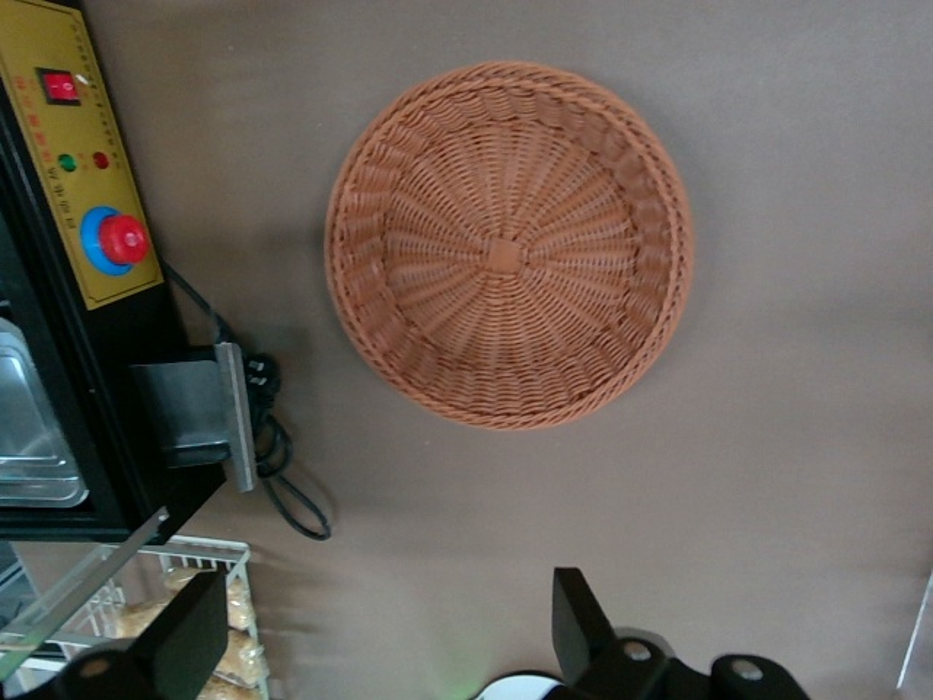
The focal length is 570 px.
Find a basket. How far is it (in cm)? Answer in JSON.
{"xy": [510, 244], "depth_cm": 49.1}
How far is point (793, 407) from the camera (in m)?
0.52
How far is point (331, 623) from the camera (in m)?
0.71
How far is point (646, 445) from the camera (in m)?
0.55
